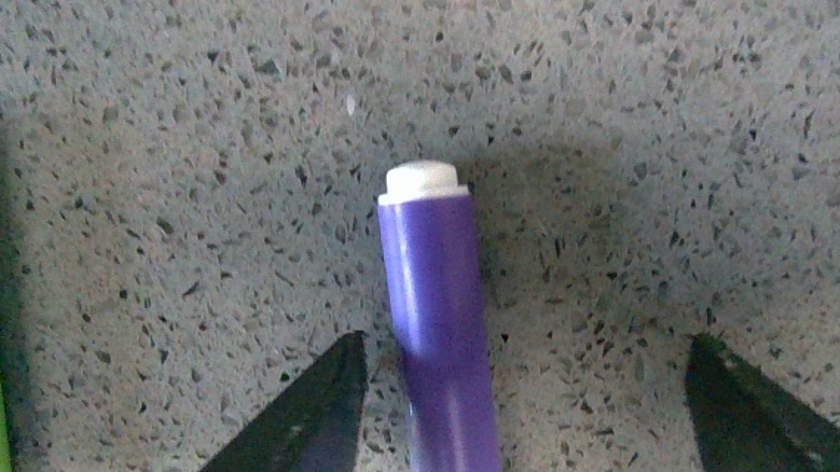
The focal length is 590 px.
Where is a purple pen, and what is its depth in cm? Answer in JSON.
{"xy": [425, 210], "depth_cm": 9.1}
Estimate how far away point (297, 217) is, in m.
0.104
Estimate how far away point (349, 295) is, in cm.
10.4
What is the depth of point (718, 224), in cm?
10.2
